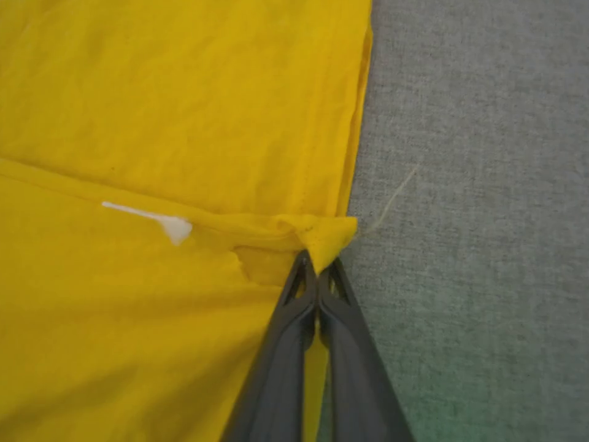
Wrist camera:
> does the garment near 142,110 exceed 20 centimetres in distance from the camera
No
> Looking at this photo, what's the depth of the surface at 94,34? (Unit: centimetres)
About 12.8 centimetres
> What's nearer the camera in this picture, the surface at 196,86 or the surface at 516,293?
The surface at 516,293
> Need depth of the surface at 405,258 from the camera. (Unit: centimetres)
About 9.8 centimetres
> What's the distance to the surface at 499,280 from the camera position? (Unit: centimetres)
About 9.4 centimetres
